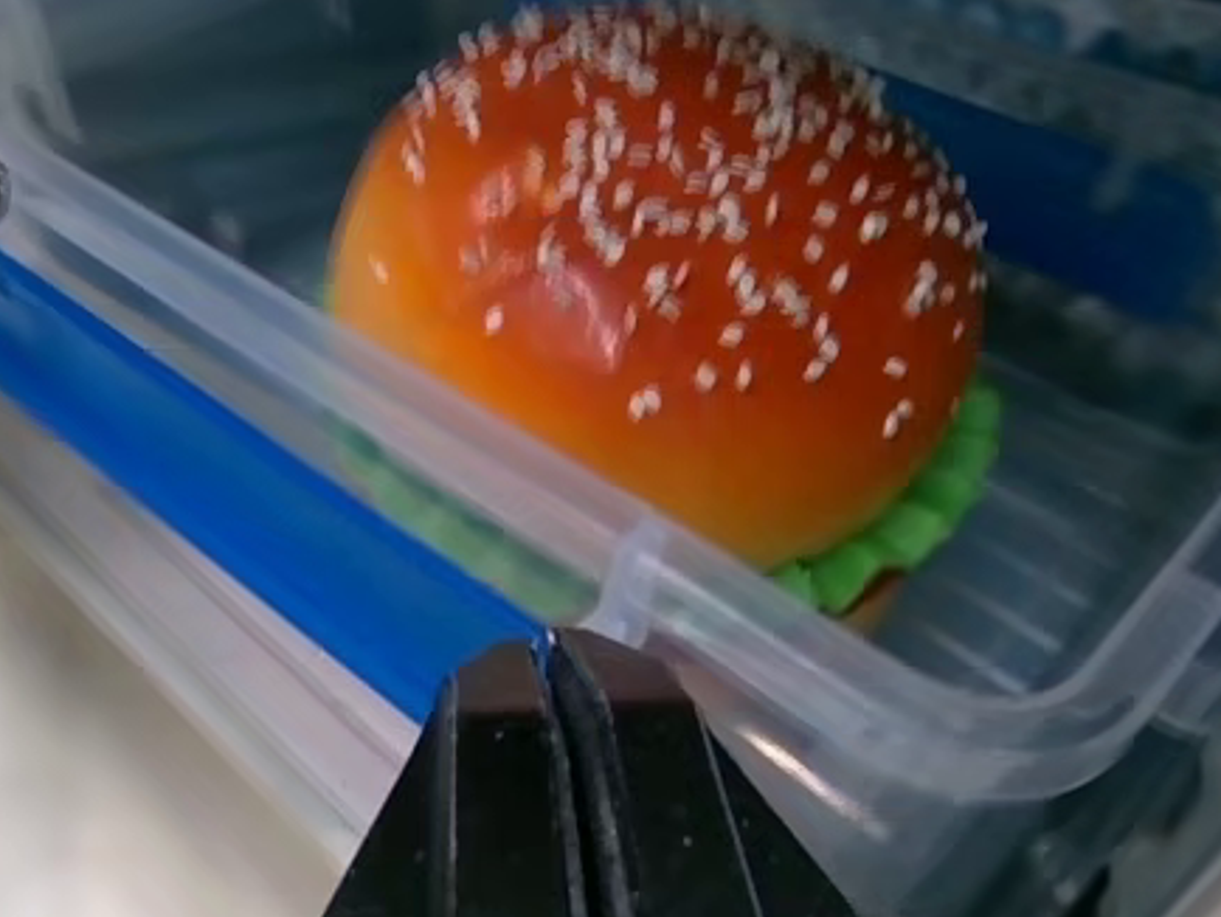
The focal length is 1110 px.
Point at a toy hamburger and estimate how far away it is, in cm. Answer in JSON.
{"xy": [656, 229], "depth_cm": 15.1}
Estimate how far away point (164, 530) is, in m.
0.19
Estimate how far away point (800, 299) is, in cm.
15.1
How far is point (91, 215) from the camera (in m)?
0.17
